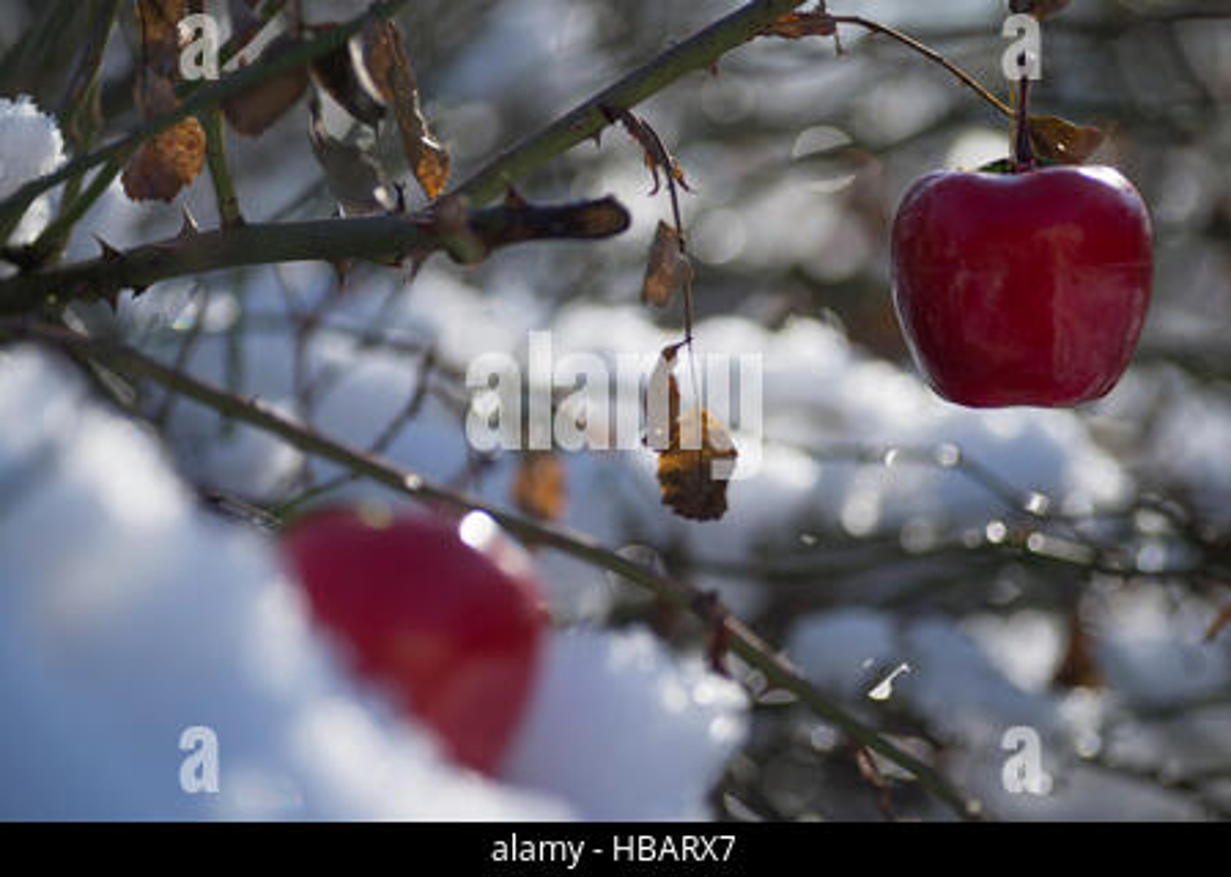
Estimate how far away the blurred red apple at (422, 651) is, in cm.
57.9
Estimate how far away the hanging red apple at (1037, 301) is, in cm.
59.8
